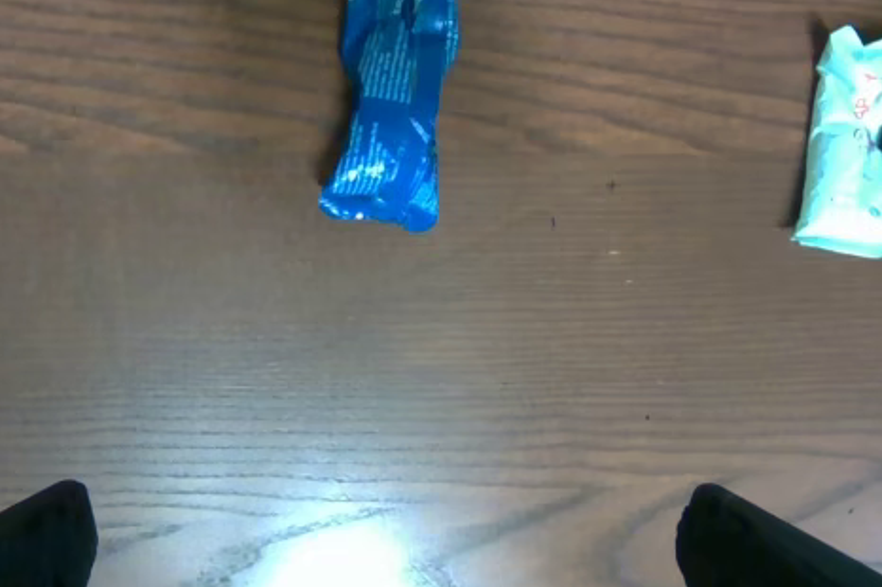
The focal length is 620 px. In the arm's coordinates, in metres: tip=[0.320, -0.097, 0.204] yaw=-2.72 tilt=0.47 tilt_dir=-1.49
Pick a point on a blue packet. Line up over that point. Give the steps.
Blue packet: at (402, 12)
Where the gripper would land: (308, 360)
Gap right in the image ≈ 0.038 m
Gap up in the image ≈ 0.163 m
Image right, in the arm's axes = (cos(yaw), sin(yaw)) = (cos(-2.72), sin(-2.72)) = (-0.912, -0.409)
Image up, in the arm's axes = (-sin(yaw), cos(yaw)) = (0.409, -0.912)
Move = gap right × image right + gap up × image up = 0.038 × (-0.912, -0.409) + 0.163 × (0.409, -0.912) = (0.032, -0.164) m
New position = tip + move = (0.320, -0.097) + (0.032, -0.164) = (0.352, -0.261) m
Length of the move = √(0.032² + (-0.164)²) = 0.167 m
Lined up before the move (within 0.02 m)? 0.167 ≥ 0.02, so no
